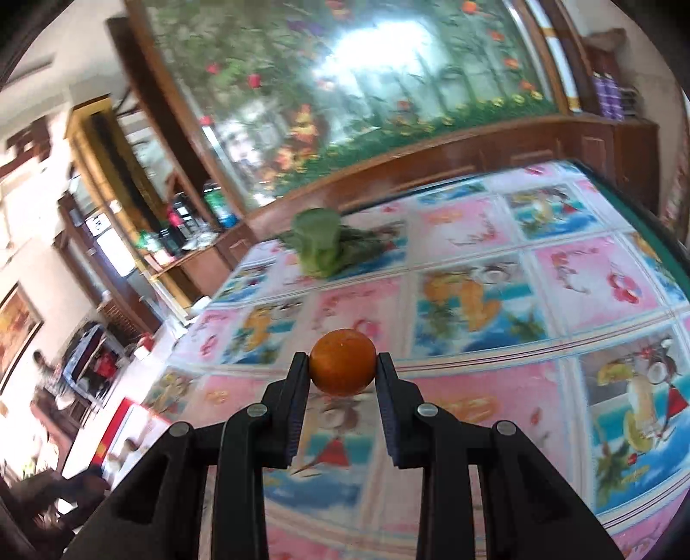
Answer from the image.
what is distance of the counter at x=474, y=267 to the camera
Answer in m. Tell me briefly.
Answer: Roughly 0.275 m.
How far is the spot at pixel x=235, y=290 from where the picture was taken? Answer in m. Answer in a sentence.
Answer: The depth is 0.534 m.
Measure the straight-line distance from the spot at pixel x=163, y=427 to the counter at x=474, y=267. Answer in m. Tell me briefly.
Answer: About 0.458 m.
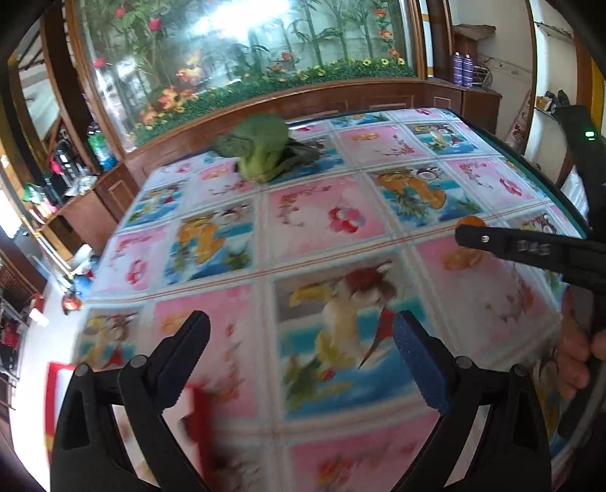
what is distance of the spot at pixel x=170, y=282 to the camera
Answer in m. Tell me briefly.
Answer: Roughly 0.242 m.
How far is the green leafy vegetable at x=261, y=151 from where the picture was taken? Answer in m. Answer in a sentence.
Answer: The depth is 0.306 m.
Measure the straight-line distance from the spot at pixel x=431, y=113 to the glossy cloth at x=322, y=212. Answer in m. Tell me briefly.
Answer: About 0.419 m.
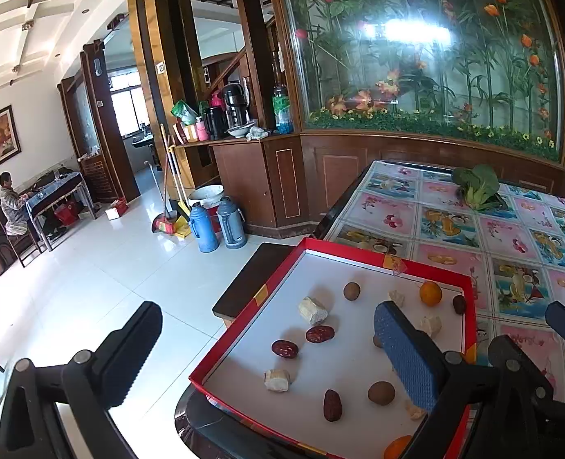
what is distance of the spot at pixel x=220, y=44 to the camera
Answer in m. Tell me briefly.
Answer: Roughly 3.951 m.
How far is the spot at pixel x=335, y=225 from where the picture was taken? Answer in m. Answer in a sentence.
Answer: The depth is 0.449 m.
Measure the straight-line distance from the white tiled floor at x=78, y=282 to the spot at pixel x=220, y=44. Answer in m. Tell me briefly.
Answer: About 4.848 m.
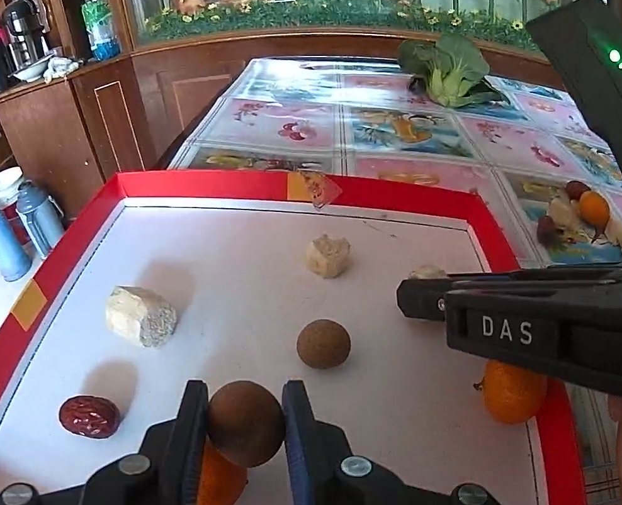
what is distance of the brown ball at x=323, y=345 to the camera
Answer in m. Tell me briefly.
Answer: Roughly 0.156 m.
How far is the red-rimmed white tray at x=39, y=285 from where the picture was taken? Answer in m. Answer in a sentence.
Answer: The depth is 0.170 m.
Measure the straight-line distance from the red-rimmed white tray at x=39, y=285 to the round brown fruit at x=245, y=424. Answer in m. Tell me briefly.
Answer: About 0.150 m.
